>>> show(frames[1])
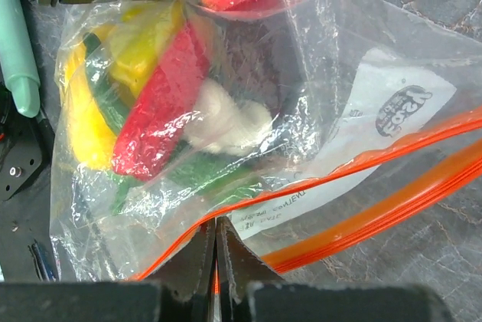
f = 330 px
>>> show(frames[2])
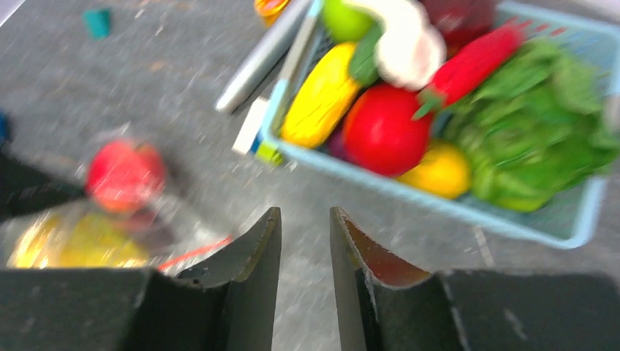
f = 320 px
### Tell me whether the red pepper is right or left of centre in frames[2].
Right.

